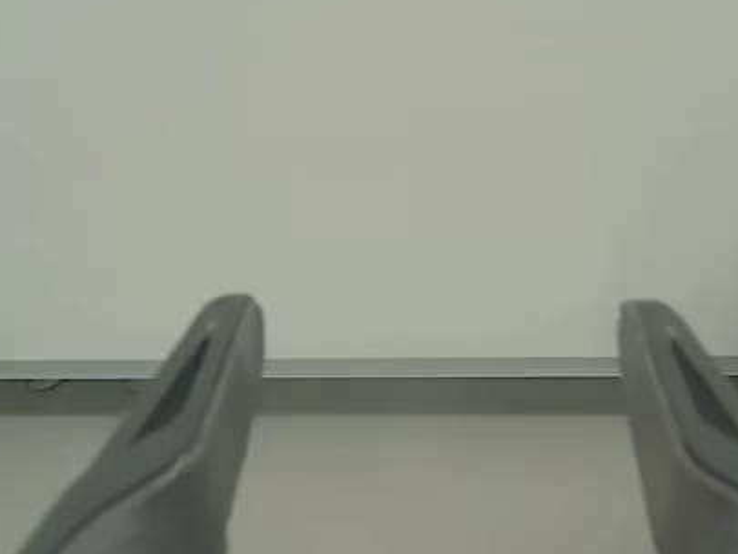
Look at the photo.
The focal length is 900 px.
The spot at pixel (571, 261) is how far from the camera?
64.7 centimeters

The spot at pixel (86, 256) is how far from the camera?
69.3 centimeters

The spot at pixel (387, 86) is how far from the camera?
58.9 centimeters

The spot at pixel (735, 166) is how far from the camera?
59.2 centimeters

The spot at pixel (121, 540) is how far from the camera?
7.9 centimeters

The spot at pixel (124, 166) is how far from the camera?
64.5 centimeters

